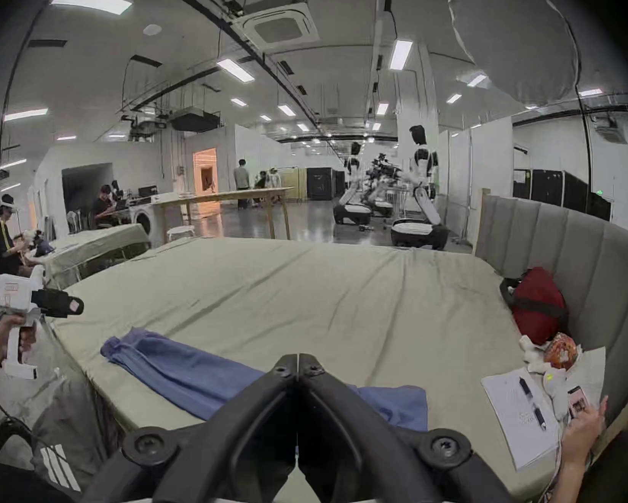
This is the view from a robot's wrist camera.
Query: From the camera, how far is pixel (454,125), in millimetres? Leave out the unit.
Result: 6345
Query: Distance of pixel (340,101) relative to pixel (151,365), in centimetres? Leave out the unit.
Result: 975.3
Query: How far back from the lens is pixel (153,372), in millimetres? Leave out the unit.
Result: 300
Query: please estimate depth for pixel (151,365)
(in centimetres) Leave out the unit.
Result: 31.4
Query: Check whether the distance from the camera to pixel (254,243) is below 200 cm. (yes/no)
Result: yes
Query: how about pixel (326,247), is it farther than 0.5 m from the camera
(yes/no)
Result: yes
